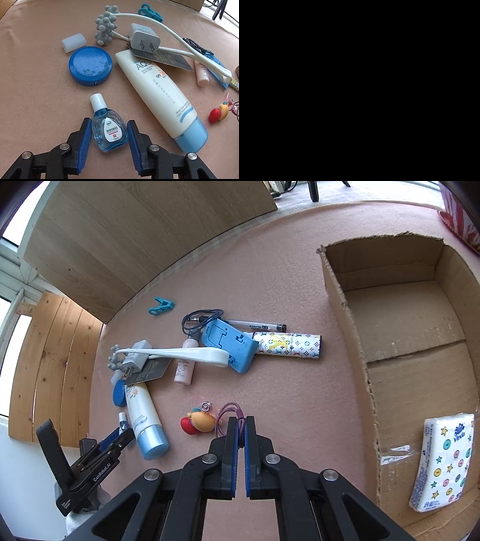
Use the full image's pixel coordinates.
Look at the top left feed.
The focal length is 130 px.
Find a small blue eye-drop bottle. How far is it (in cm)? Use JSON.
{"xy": [109, 130], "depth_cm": 11.1}
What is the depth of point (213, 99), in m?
0.160
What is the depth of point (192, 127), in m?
0.106
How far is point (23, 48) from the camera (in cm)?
15.5
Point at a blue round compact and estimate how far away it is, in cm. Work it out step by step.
Pixel: (90, 65)
Endpoints: (68, 66), (112, 66)
Apparent size = 112 - 68 = 44 px
Physical size ≈ 4.9 cm
Depth = focal length × physical size / apparent size = 130 × 4.9 / 44 = 14.5 cm
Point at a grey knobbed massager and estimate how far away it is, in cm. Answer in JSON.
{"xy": [105, 26], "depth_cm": 13.7}
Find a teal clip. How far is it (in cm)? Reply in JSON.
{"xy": [150, 12], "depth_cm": 20.6}
